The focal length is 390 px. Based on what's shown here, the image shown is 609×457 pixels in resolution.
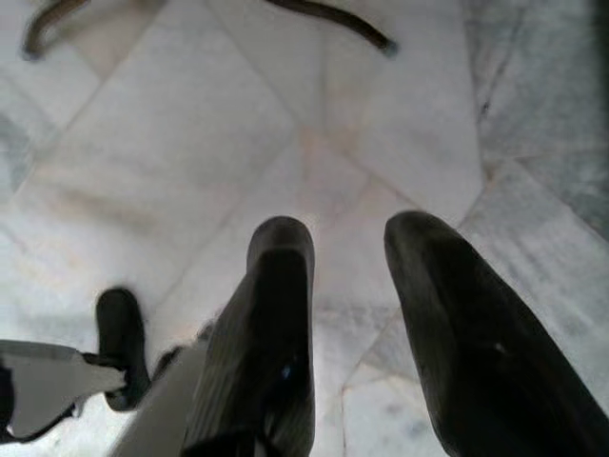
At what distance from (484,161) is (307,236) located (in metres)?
0.617

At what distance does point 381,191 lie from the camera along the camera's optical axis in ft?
2.080

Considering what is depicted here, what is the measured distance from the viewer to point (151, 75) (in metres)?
0.632

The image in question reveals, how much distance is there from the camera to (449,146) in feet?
2.079

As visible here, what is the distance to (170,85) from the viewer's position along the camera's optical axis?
0.632 meters

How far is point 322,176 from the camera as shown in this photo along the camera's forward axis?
63.0cm

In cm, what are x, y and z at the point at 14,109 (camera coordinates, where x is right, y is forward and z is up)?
(-47.6, 63.0, 18.8)

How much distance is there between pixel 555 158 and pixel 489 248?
0.183m

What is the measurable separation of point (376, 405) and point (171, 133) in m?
0.551

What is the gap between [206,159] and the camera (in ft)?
2.060

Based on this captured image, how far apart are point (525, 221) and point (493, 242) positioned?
63 mm

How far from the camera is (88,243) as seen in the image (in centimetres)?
62.6

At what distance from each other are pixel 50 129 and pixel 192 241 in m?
0.297

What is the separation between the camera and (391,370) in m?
0.621

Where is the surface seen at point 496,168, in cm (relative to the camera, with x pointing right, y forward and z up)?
(31.5, 63.3, 9.2)

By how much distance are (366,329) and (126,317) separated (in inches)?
15.14

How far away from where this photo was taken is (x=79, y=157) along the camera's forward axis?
0.629 meters

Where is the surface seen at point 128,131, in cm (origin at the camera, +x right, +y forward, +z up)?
(-28.7, 62.7, 15.1)
